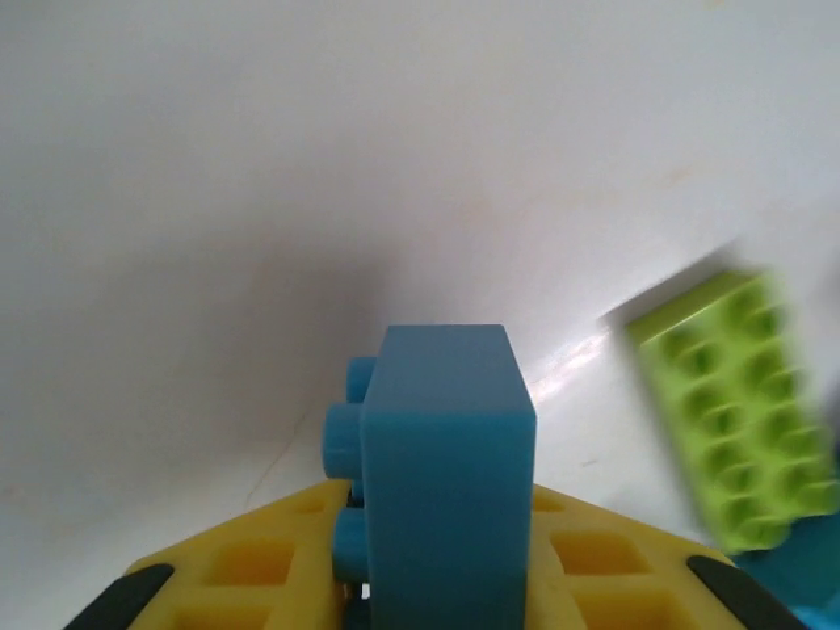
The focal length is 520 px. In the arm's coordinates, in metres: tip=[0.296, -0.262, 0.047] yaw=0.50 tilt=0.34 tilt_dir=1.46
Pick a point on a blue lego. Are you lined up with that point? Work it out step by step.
Blue lego: pixel (446, 473)
Spot straight below the gripper: (429, 506)
Gap right in the picture: about -0.004 m
Gap up in the picture: about 0.023 m
Picture right, in the arm's axes = (cos(yaw), sin(yaw)) = (cos(0.50), sin(0.50)) = (0.878, 0.479)
Picture up, in the arm's axes = (-sin(yaw), cos(yaw)) = (-0.479, 0.878)
Move = gap right * picture right + gap up * picture up = -0.004 * (0.878, 0.479) + 0.023 * (-0.479, 0.878) = (-0.015, 0.018) m
New position = tip + move = (0.296, -0.262) + (-0.015, 0.018) = (0.281, -0.244) m
Length of the move = sqrt((-0.015)^2 + 0.018^2) = 0.023 m
Lined up (within 0.02 m)? 0.023 >= 0.02, so no
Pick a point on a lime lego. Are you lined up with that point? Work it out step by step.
Lime lego: pixel (742, 407)
Spot straight below the gripper: (429, 506)
Gap right in the picture: about 0.074 m
Gap up in the picture: about 0.008 m
Picture right, in the arm's axes = (cos(yaw), sin(yaw)) = (cos(0.50), sin(0.50)) = (0.878, 0.479)
Picture up, in the arm's axes = (-sin(yaw), cos(yaw)) = (-0.479, 0.878)
Move = gap right * picture right + gap up * picture up = 0.074 * (0.878, 0.479) + 0.008 * (-0.479, 0.878) = (0.061, 0.042) m
New position = tip + move = (0.296, -0.262) + (0.061, 0.042) = (0.357, -0.220) m
Length of the move = sqrt(0.061^2 + 0.042^2) = 0.074 m
Lined up (within 0.02 m)? 0.074 >= 0.02, so no
